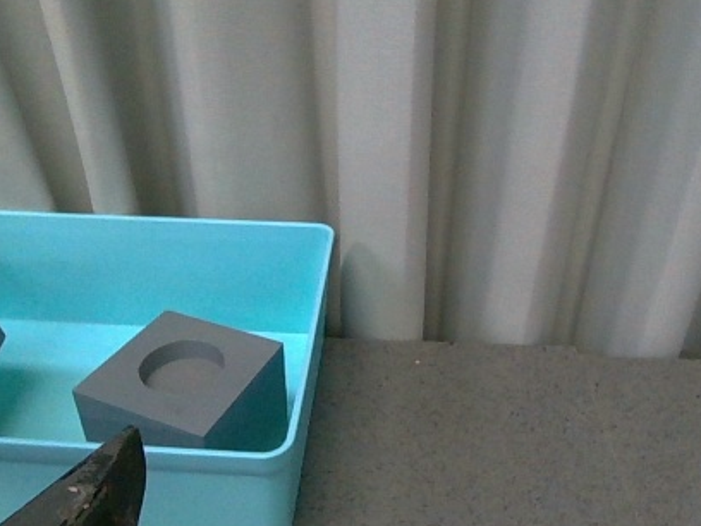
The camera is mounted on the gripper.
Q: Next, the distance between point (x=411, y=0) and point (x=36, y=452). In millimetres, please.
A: approximately 332 millimetres
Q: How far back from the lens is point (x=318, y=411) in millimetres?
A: approximately 493 millimetres
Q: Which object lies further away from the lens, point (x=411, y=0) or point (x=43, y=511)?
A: point (x=411, y=0)
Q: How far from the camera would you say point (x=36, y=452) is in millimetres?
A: approximately 326 millimetres
